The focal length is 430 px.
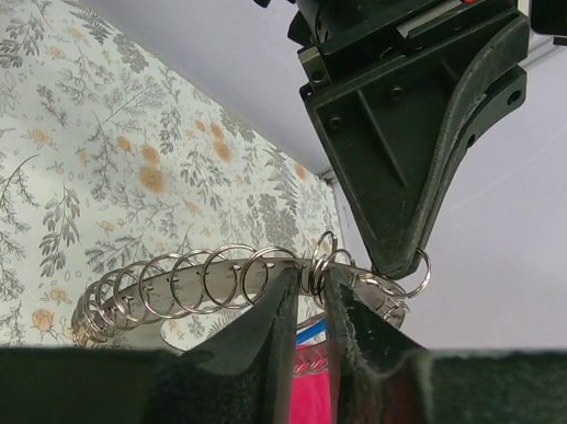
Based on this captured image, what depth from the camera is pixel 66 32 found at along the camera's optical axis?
573 mm

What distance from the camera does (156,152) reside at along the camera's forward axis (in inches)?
23.58

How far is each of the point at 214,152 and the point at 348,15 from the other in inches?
20.10

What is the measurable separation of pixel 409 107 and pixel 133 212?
1.343ft

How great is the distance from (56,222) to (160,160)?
187mm

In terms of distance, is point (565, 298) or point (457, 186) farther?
point (457, 186)

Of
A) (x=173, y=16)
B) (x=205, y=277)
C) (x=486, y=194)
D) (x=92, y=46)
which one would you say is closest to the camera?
(x=205, y=277)

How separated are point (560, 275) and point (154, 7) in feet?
2.547

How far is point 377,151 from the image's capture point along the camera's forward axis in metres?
0.182

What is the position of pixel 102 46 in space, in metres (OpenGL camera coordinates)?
(-0.250, 0.229, -0.615)

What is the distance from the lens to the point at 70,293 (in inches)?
16.37

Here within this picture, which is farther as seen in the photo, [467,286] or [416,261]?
[467,286]

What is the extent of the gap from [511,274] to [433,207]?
24.51 inches

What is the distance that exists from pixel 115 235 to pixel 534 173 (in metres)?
0.685

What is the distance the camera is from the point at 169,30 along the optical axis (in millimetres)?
740

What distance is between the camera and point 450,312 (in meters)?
0.738

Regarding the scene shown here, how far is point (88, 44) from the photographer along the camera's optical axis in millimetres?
594

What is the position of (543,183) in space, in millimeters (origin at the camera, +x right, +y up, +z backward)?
(454, 50, -716)

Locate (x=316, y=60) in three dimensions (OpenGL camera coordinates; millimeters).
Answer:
(14, 65, -185)

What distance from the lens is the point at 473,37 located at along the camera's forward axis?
178 millimetres

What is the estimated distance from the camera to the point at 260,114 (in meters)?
0.894

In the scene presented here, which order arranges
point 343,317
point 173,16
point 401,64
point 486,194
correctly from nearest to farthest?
point 343,317, point 401,64, point 173,16, point 486,194

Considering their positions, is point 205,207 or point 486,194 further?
point 486,194
